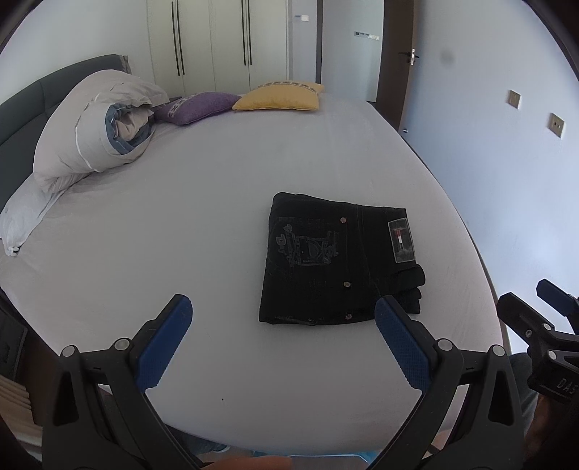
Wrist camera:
The spot at (233,351) — depth?
Answer: About 33.2 cm.
Under 96 cm from the camera, the spot at (418,246)? (yes/no)
Answer: yes
What's the distance between the spot at (407,106) and the pale grey bed sheet at (203,203)?
Answer: It's about 247.2 cm.
